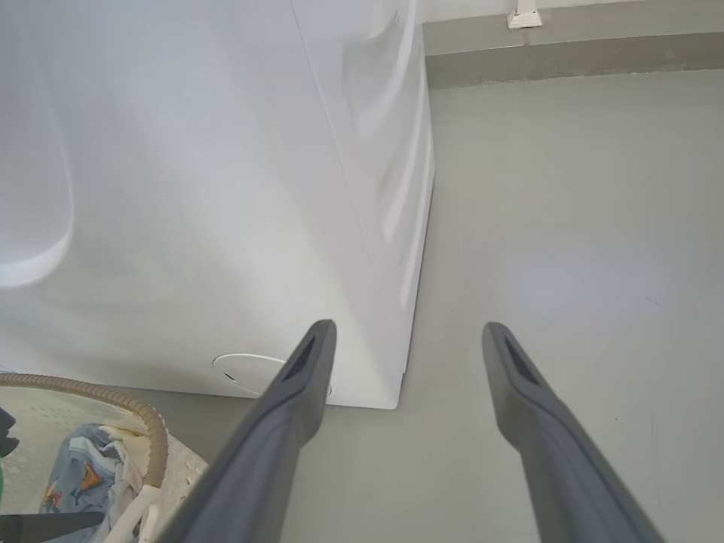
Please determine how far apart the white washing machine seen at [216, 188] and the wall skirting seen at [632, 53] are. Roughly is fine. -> 0.83 metres
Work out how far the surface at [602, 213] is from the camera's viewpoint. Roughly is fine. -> 0.46 metres
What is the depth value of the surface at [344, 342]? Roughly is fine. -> 0.25 metres
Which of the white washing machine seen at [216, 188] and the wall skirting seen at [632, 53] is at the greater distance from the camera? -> the wall skirting
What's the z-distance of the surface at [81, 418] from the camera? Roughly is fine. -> 0.37 metres
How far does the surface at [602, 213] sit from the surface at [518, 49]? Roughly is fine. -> 0.42 metres
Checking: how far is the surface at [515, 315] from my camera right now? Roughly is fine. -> 0.40 metres
